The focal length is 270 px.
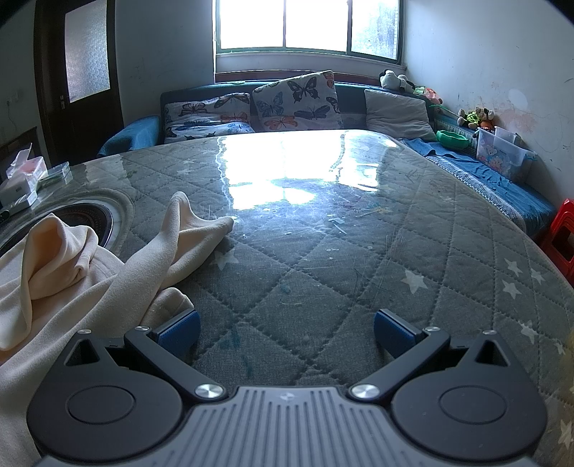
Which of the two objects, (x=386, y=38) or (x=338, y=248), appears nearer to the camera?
(x=338, y=248)

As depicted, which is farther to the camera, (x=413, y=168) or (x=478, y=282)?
(x=413, y=168)

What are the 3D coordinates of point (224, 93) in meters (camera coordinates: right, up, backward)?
(-0.460, 1.132, -1.660)

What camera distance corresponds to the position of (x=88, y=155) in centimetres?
182.0

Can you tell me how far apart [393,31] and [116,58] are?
113.64 inches

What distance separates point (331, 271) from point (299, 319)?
0.167 ft

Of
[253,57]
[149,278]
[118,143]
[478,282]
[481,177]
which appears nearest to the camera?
[149,278]

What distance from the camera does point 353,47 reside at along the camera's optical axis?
2.241 metres

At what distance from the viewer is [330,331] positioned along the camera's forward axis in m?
0.154

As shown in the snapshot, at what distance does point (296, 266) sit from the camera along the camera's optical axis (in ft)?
0.654

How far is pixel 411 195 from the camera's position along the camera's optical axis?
30.2 centimetres

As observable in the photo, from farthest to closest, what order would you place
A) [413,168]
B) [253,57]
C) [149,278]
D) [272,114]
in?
[253,57] → [272,114] → [413,168] → [149,278]

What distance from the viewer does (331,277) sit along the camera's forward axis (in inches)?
7.52

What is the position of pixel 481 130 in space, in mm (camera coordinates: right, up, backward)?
(1394, 852, -1394)

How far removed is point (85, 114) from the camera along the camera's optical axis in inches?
64.49

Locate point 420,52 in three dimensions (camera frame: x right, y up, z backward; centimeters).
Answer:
(141.9, 210.7, -200.0)

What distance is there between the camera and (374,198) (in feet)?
0.951

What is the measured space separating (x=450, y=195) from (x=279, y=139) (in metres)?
0.318

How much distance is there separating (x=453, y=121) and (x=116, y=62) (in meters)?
2.796

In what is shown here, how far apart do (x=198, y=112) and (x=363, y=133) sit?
1481 millimetres

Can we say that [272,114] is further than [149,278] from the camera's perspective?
Yes

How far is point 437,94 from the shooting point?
1.993m

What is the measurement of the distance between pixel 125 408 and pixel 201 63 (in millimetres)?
2210
